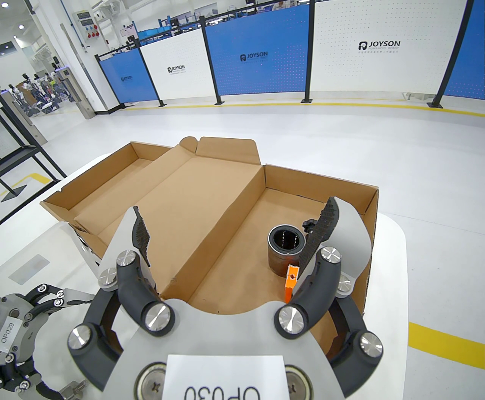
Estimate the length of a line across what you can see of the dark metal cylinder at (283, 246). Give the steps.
Real size ≈ 7.9 cm
Edges: (275, 273), (291, 225)
Apparent size = √((291 − 275)² + (273 − 225)²) = 51 px
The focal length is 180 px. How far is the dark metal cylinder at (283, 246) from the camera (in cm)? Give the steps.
Depth = focal length × real size / apparent size = 180 × 7.9 / 51 = 27.9 cm
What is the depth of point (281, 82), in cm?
241.0
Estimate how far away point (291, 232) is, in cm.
26.3
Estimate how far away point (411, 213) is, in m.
0.995
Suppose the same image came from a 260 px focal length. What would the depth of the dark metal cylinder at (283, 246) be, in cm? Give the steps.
Depth = focal length × real size / apparent size = 260 × 7.9 / 51 = 40.3 cm
